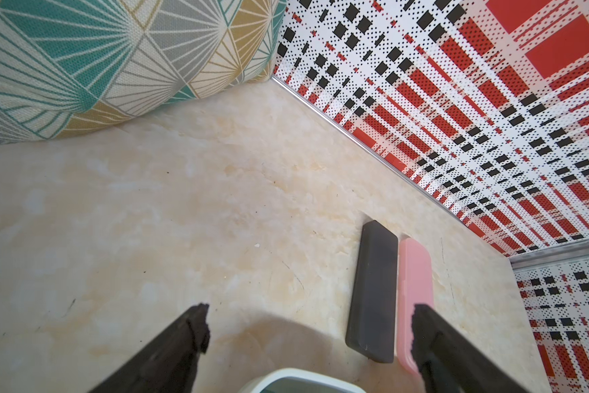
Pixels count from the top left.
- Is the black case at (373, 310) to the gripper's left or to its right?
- right
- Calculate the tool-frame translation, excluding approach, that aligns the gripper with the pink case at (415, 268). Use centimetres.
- 20.6 centimetres right, 23.5 centimetres down
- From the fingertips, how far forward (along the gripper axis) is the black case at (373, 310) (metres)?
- 0.155 metres
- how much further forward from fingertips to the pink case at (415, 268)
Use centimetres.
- 26.0 centimetres
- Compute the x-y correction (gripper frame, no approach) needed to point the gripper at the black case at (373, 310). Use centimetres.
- 9.4 centimetres right, 20.6 centimetres down
